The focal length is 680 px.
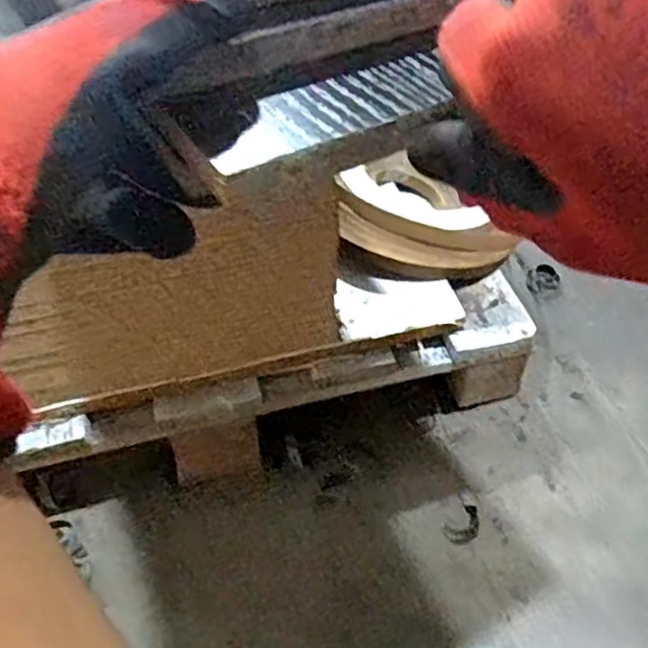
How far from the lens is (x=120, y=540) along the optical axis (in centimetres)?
76.3

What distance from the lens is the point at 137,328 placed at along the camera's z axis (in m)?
0.674

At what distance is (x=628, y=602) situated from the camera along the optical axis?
26.68 inches

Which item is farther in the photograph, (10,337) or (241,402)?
(241,402)

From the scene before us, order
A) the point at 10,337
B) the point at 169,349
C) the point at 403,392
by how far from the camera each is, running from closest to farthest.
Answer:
the point at 10,337
the point at 169,349
the point at 403,392

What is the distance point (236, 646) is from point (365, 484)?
0.708 feet

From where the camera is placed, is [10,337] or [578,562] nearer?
[10,337]

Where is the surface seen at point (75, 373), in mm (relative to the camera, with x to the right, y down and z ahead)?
(-237, 49, 684)

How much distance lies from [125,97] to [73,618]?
0.147m

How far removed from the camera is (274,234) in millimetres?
644

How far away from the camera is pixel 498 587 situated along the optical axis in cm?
70.0

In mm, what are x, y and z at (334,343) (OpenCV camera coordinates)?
(14, 22, 743)

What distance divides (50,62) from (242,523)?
0.662 meters

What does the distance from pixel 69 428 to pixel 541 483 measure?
1.712ft

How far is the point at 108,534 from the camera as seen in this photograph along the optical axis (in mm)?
766

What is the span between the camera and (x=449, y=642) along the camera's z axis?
0.667m

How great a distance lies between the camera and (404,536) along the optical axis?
74.5 cm

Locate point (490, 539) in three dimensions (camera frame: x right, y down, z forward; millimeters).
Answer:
(186, 239, 733)

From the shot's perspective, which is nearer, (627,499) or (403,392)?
(627,499)

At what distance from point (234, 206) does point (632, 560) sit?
55.8 centimetres

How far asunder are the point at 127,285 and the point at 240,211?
4.89 inches

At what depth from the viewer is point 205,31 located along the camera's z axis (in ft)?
0.652

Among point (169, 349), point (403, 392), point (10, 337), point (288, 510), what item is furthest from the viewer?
point (403, 392)
